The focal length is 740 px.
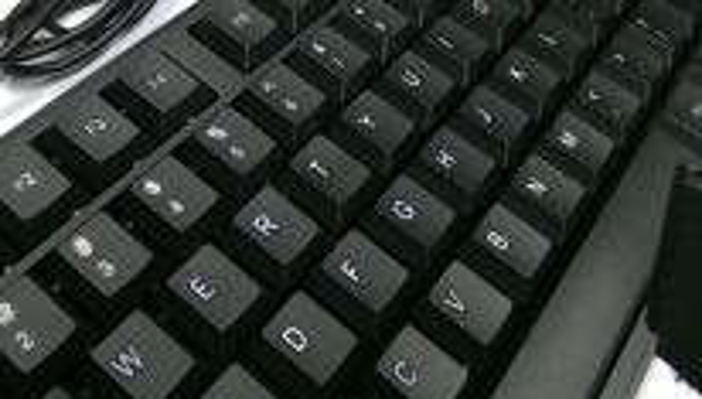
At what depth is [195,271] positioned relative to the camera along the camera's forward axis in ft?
0.45

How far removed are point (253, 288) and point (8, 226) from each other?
0.157 feet

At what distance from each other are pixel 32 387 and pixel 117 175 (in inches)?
1.80

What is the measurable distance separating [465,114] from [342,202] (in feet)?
0.14

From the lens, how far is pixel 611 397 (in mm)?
155

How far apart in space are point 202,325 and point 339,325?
25 millimetres

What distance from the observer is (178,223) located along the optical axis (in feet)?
0.46

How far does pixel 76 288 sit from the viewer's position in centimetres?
13.0

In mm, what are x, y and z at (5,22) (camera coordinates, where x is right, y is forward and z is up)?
(-90, 177, 46)

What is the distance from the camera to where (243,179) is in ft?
0.50

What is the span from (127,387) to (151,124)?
5.8 centimetres

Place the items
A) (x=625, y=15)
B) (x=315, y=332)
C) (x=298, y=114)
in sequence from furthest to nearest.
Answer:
(x=625, y=15) → (x=298, y=114) → (x=315, y=332)

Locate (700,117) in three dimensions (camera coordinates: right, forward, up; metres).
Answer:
(0.087, 0.204, 0.021)

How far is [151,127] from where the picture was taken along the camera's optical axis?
0.506 ft

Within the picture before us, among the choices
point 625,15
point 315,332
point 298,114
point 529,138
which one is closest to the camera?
point 315,332

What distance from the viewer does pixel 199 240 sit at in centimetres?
14.4

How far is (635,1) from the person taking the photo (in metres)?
0.23

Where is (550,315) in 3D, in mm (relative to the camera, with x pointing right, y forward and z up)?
(38, 157, -22)

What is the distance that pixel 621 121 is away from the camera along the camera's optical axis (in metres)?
0.19

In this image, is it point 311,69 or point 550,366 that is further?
point 311,69

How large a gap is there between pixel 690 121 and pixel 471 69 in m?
0.06

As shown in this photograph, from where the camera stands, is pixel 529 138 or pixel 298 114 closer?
pixel 298 114
